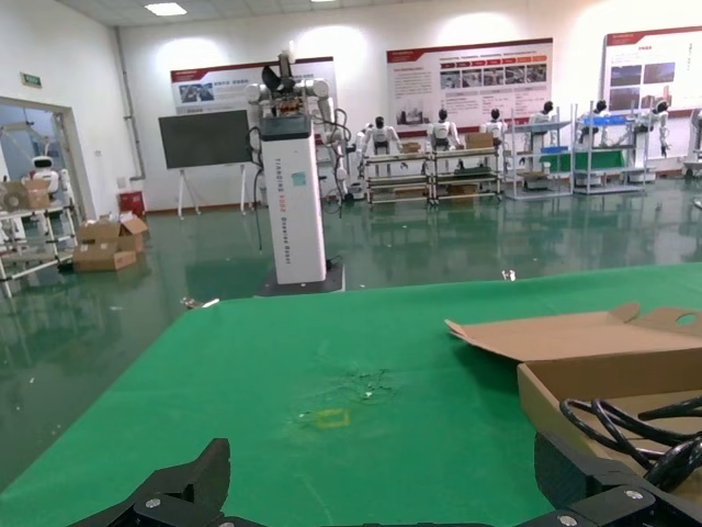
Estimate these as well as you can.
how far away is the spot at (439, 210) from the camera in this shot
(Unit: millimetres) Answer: About 5301 mm.
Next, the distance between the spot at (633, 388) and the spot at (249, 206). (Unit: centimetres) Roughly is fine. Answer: About 656 cm.
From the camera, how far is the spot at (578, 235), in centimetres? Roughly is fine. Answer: About 402 cm.
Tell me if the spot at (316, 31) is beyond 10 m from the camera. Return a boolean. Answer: False
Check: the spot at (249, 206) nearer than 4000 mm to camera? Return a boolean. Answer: False
